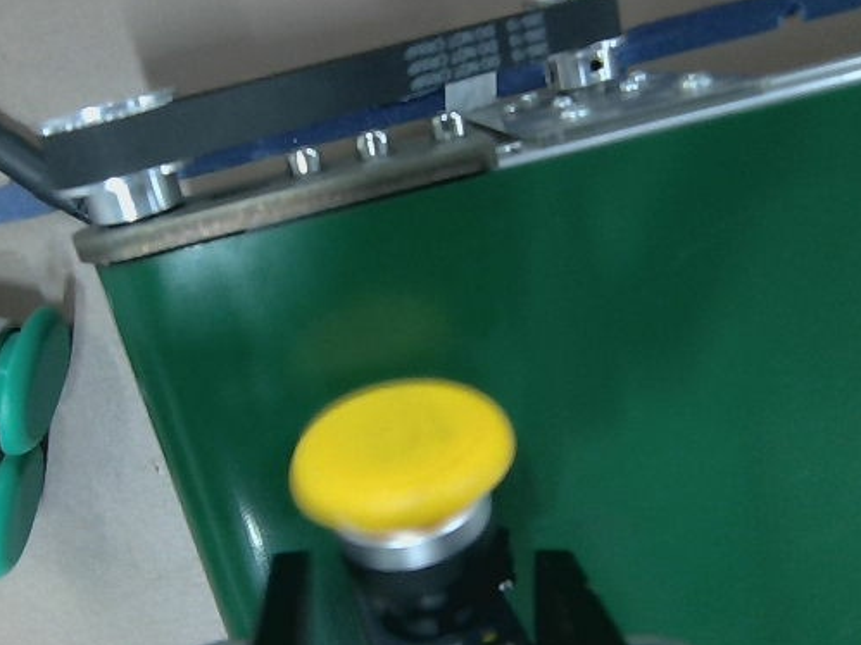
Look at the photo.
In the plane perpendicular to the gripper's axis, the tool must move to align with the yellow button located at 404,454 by 4 mm left and 33 mm up.
